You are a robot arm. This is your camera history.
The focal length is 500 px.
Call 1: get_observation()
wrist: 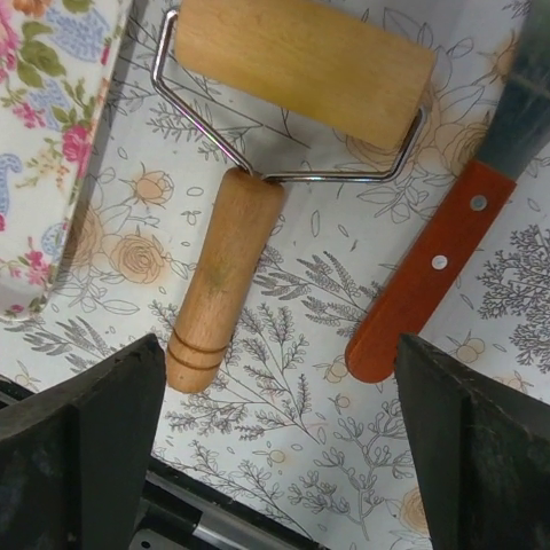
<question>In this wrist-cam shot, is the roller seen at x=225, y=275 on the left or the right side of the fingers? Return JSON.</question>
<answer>{"estimate": "left"}</answer>
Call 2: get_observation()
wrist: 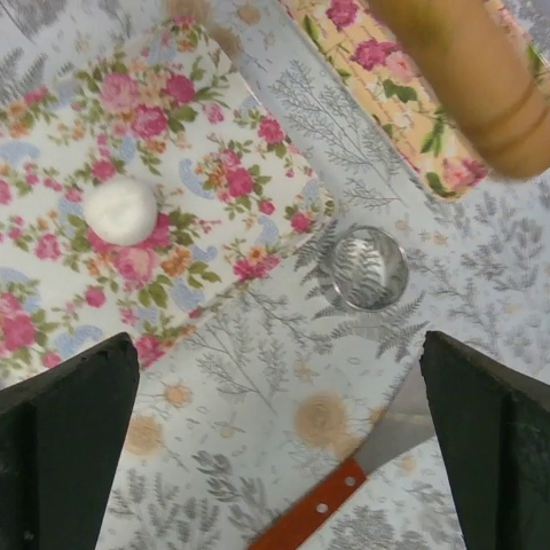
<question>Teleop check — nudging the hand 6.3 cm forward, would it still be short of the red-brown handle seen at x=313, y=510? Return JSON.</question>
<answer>{"estimate": false}</answer>
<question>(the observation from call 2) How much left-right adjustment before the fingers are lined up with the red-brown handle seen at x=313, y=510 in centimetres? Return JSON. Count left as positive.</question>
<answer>{"left_cm": -2.5}</answer>
